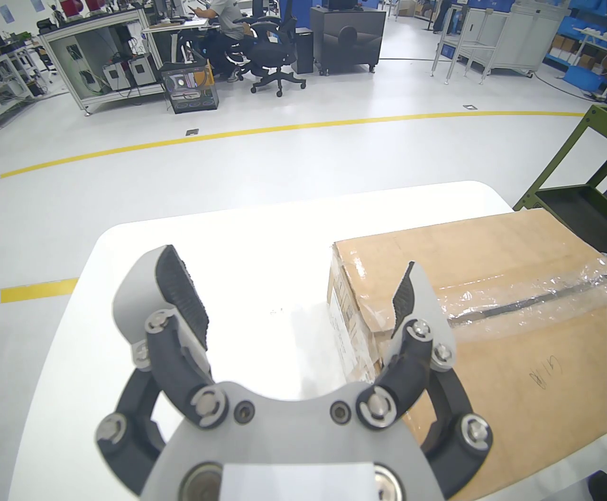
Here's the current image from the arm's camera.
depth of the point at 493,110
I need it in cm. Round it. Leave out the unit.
226
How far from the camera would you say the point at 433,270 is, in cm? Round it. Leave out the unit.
23
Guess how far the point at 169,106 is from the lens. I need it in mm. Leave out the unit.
2396
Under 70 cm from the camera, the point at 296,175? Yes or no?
no
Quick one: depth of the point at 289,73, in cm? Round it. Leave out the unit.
264
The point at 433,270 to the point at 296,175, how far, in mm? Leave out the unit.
1500
